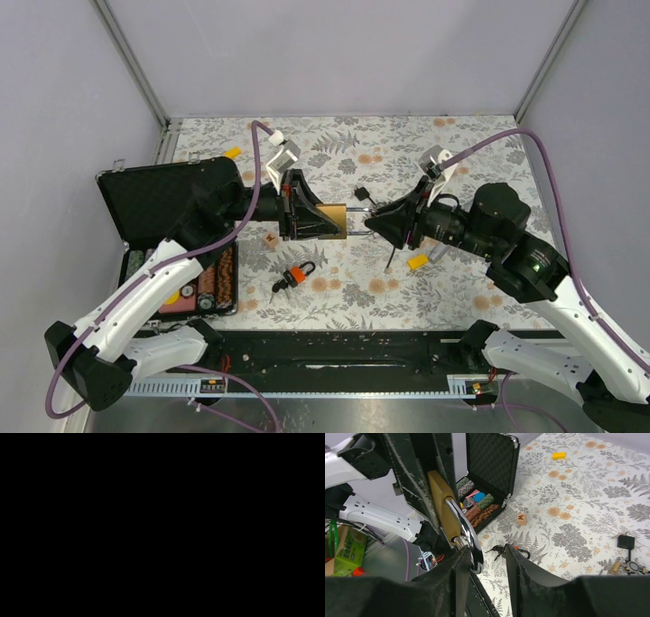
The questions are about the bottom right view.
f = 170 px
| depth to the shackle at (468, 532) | 5.2 inches |
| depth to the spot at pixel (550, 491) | 24.1 inches |
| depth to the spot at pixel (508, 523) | 23.8 inches |
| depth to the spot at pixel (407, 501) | 8.1 inches |
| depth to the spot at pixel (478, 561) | 5.2 inches |
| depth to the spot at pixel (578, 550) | 18.6 inches |
